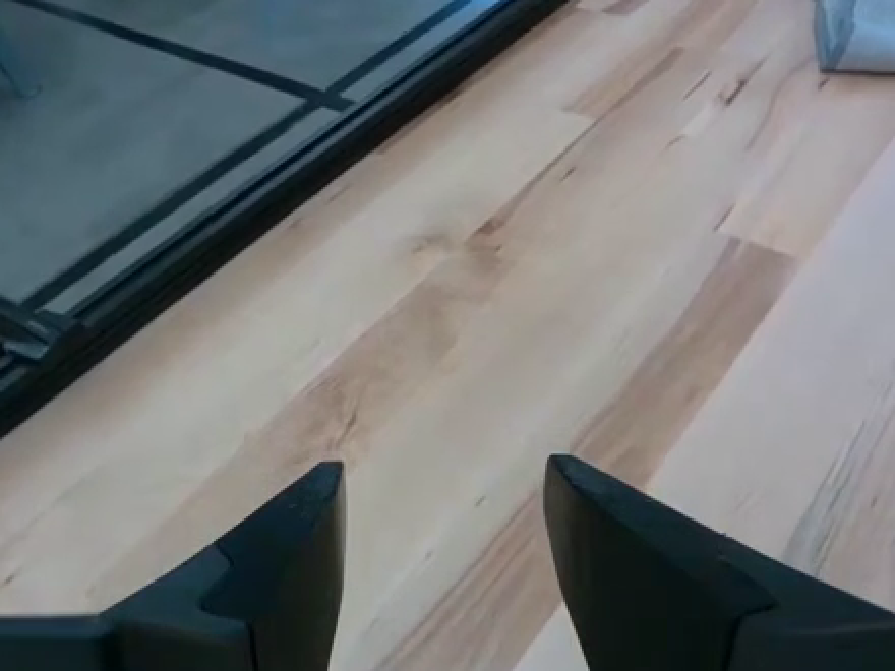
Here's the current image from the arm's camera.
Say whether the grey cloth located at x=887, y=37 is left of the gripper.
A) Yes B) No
B)

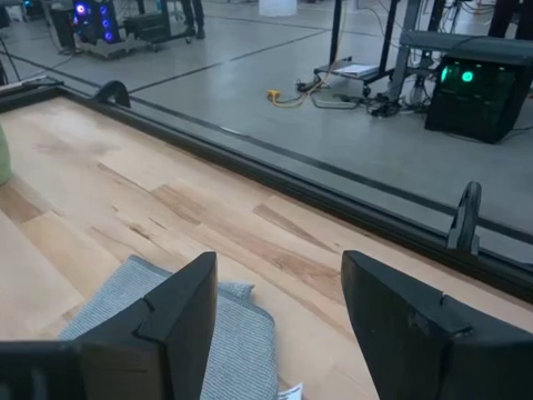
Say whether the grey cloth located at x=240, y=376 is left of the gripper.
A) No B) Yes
B)

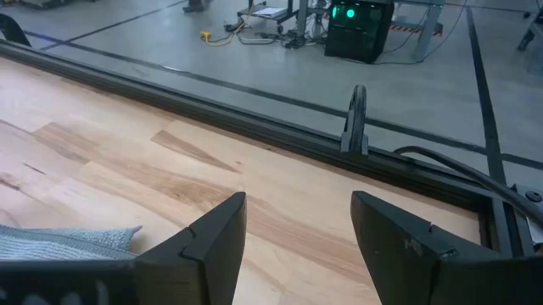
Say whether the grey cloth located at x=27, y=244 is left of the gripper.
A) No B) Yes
B)

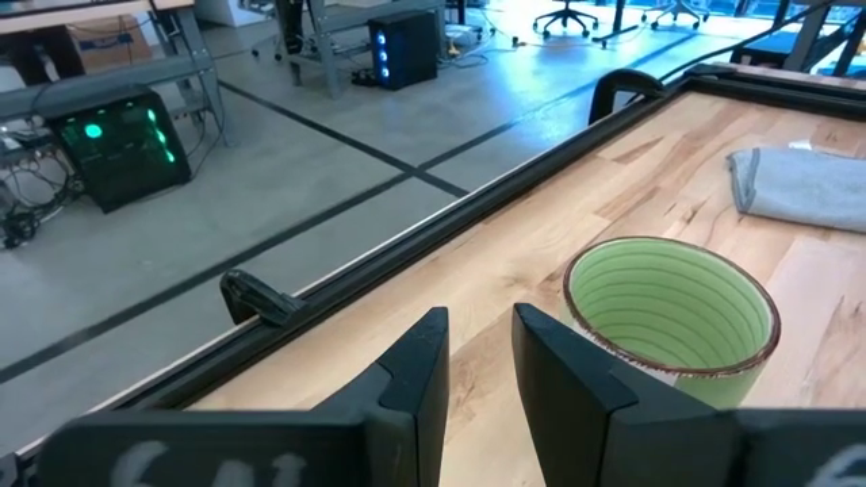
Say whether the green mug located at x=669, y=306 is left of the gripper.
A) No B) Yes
A)

